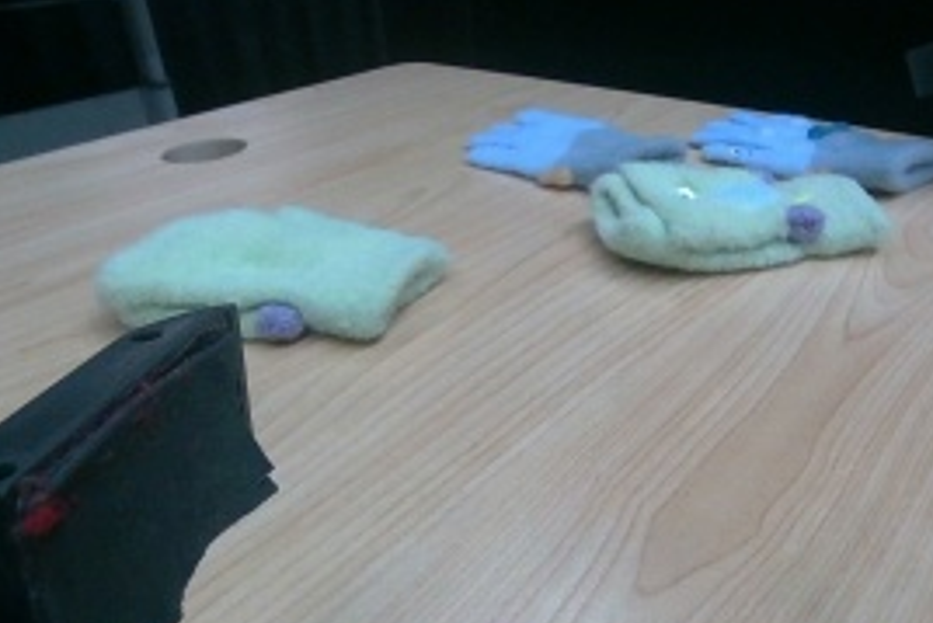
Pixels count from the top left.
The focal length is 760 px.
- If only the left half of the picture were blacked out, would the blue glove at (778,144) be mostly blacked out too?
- No
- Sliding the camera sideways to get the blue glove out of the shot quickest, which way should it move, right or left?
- Left
